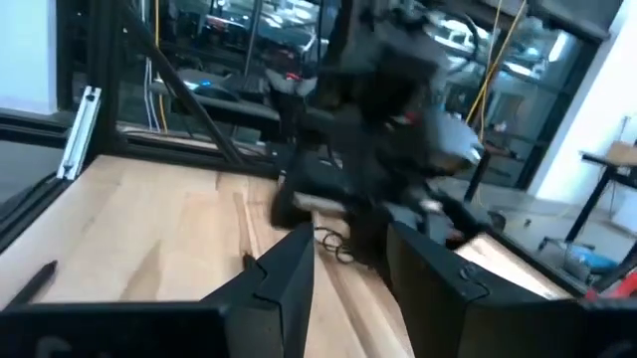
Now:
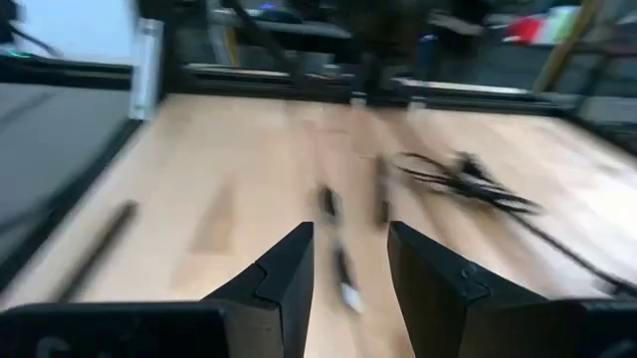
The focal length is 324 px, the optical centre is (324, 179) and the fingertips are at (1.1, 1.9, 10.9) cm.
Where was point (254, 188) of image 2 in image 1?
[180, 251]
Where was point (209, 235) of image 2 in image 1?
[137, 290]
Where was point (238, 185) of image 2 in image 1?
[165, 247]
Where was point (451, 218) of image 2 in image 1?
[354, 286]
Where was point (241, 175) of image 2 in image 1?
[167, 238]
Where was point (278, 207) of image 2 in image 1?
[204, 270]
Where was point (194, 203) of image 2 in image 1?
[118, 262]
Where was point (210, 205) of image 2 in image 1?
[137, 264]
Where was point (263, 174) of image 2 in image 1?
[190, 239]
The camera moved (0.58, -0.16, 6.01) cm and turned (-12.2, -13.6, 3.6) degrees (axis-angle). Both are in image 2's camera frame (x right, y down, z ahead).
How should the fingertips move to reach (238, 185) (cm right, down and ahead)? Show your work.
Match in image 1: (165, 247)
Lens distortion: small
Corrected for the turn = (165, 247) rotated by (12.2, 13.6, -3.6) degrees = (256, 181)
Disparity in x = 256 − 238 = 18 px
Pixels from centre = 256 − 324 = -68 px
Depth = (focal length × move right − pixels from centre × move ahead) / disparity = (324 × 0.58 − (-68) × 6.01) / 18 = (187.92 − (-408.68)) / 18 = 596.6 / 18 = 33.1 cm
Right of the camera = (x − centre x) × depth / focal length = (238 − 324) × 33.1 / 324 = -8.8 cm
Down from the camera = (y − centre y) × depth / focal length = (185 − 179) × 33.1 / 324 = 0.6 cm
From the fingertips = (right, down, depth) − fingertips = (-8.8, 0.6, 33.1) − (1.1, 1.9, 10.9) = (-9.9, -1.3, 22.2) cm
Between the fingers? no
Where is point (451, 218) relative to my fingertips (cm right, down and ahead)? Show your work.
Match in image 1: (354, 286)
Lens distortion: small
Corrected for the turn = (354, 286) rotated by (12.2, 13.6, -3.6) degrees = (436, 212)
Disparity in x = 436 − 451 = -15 px
Pixels from centre = 436 − 324 = 112 px
Depth = (focal length × move right − pixels from centre × move ahead) / disparity = (324 × 0.58 − 112 × 6.01) / (-15) = (187.92 − 673.12) / (-15) = -485.2 / (-15) = 32.3 cm
Right of the camera = (x − centre x) × depth / focal length = (451 − 324) × 32.3 / 324 = 12.7 cm
Down from the camera = (y − centre y) × depth / focal length = (218 − 179) × 32.3 / 324 = 3.9 cm
From the fingertips = (right, down, depth) − fingertips = (12.7, 3.9, 32.3) − (1.1, 1.9, 10.9) = (11.6, 2.0, 21.4) cm
Between the fingers? no
